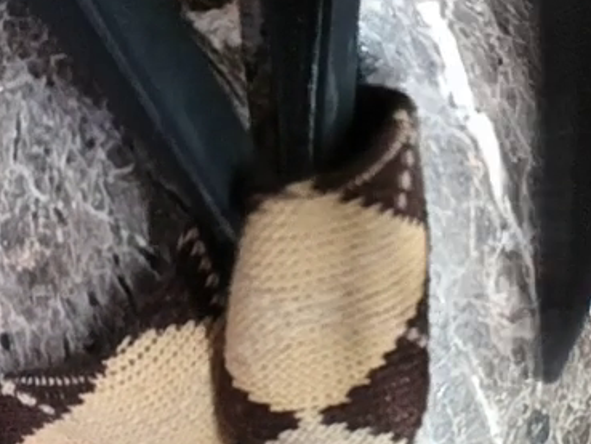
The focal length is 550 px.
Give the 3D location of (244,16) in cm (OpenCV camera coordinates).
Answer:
(-1.0, -4.0, 10.1)

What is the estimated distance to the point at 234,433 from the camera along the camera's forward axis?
0.086m

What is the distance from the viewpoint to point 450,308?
4.38 inches

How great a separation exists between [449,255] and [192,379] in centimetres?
5.8

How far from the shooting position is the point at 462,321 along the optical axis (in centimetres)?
11.2

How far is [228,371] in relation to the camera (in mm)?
82

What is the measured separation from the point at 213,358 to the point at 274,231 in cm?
2.6

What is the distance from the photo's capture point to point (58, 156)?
0.093 m

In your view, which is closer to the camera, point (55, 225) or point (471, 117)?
point (55, 225)

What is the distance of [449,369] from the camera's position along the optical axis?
4.37 inches

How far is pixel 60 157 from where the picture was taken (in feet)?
0.305

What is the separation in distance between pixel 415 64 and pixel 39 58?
7.6 centimetres

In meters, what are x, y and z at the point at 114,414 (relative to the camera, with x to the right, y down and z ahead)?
(-0.031, 0.032, 0.086)

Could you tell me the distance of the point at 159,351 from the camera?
0.275 ft

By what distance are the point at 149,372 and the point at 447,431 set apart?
0.215 feet

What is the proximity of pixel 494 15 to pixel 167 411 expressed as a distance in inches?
4.30

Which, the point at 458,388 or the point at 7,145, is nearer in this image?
the point at 7,145

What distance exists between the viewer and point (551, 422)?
0.118m

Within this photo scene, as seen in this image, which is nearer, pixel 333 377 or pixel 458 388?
pixel 333 377

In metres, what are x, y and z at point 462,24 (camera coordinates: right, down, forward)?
(0.037, -0.044, 0.114)

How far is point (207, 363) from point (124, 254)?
0.025 metres
